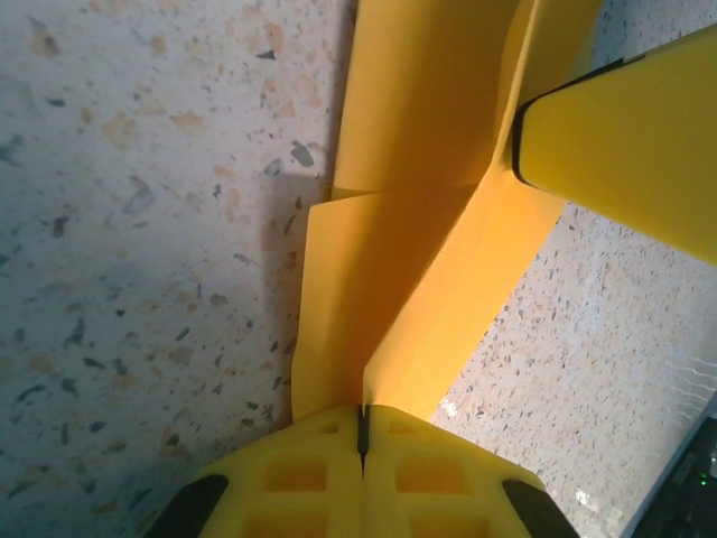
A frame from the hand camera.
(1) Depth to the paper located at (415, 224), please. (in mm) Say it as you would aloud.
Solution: ninety-two millimetres
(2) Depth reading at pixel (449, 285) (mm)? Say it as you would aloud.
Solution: one hundred six millimetres
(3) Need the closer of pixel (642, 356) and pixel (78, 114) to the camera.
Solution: pixel (78, 114)
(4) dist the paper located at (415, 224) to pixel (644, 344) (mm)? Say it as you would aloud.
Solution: two hundred six millimetres
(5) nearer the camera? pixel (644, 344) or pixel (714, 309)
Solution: pixel (644, 344)
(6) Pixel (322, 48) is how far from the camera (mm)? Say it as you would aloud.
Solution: seventy-three millimetres
